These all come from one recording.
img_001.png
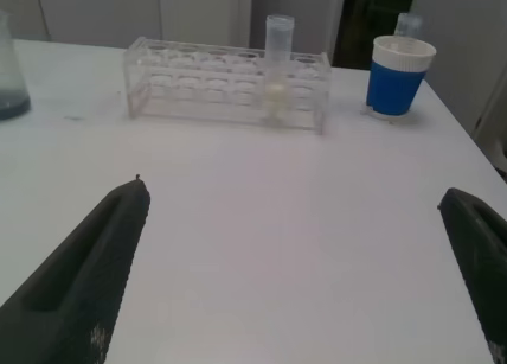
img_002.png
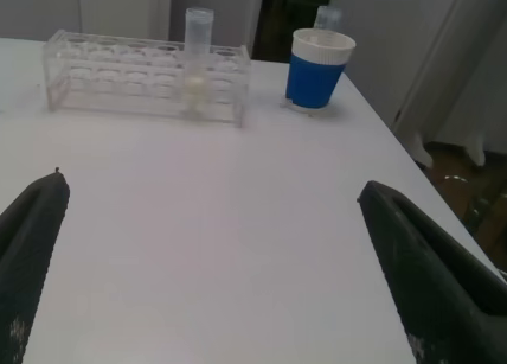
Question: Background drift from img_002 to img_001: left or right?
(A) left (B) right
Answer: (B)

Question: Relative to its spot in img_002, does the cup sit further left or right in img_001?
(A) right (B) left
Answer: (A)

